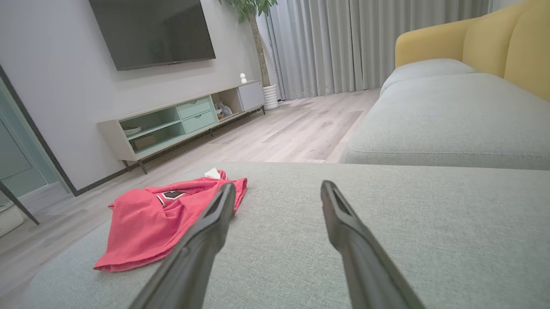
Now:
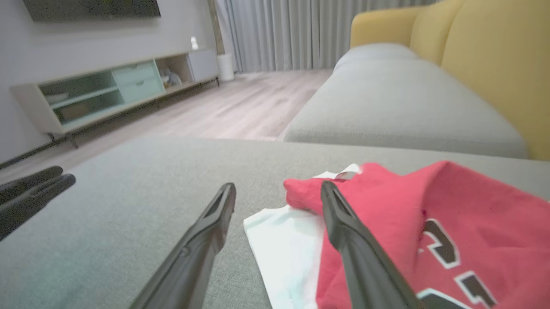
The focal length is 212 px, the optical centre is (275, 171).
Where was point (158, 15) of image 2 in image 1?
[213, 57]
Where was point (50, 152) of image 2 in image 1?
[124, 177]
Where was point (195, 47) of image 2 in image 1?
[244, 81]
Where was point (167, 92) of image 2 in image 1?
[220, 122]
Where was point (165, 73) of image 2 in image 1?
[218, 106]
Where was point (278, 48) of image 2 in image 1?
[320, 75]
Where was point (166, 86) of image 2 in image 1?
[220, 116]
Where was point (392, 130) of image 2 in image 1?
[463, 148]
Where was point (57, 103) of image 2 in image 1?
[132, 135]
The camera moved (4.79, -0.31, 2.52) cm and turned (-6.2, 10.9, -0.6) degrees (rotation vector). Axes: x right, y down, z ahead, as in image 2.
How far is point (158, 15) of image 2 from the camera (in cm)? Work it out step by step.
Match in image 1: (213, 57)
Lens distortion: small
Without the rotation = (213, 57) rotated by (6.2, -10.9, 0.6) degrees = (161, 13)
Shift in x = 161 - 158 = 3 px, too small to triangulate
Estimated depth ~ 223.1 cm
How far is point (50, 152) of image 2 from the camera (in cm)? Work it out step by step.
Match in image 1: (124, 177)
Lens distortion: too large to triangulate
Estimated depth ~ 156.6 cm
